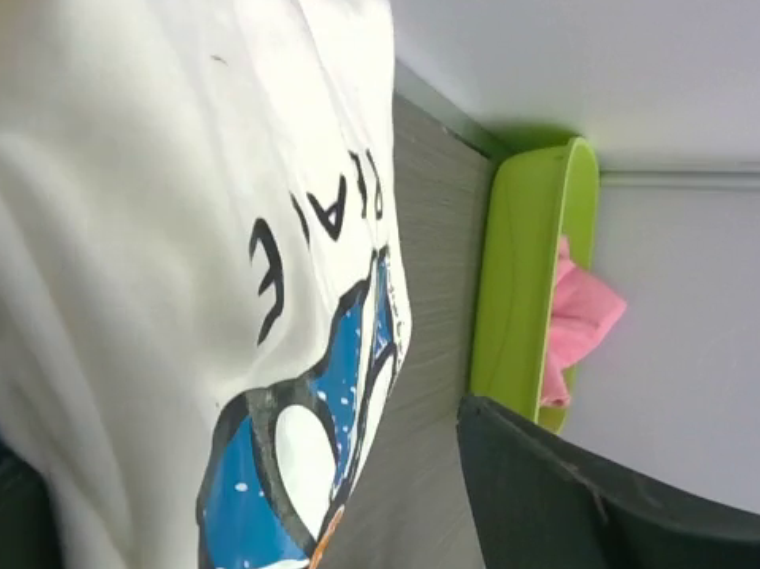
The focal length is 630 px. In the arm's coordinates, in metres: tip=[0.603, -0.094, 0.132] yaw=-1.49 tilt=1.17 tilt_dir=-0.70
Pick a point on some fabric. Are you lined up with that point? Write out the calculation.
Fabric: at (138, 137)
Where the gripper would land if lowered vertically: (257, 394)
Offset right in the image ≈ -0.046 m
Offset up in the image ≈ 0.056 m
Image right, in the arm's axes = (cos(yaw), sin(yaw)) = (cos(-1.49), sin(-1.49)) = (0.081, -0.997)
Image up, in the arm's axes = (-sin(yaw), cos(yaw)) = (0.997, 0.081)
Move = offset right × image right + offset up × image up = -0.046 × (0.081, -0.997) + 0.056 × (0.997, 0.081) = (0.052, 0.050) m
Target = tip + move = (0.603, -0.094) + (0.052, 0.050) = (0.655, -0.044) m
Distance to move = √(0.052² + 0.050²) = 0.072 m
Lined up (within 0.02 m)? 0.072 ≥ 0.02, so no
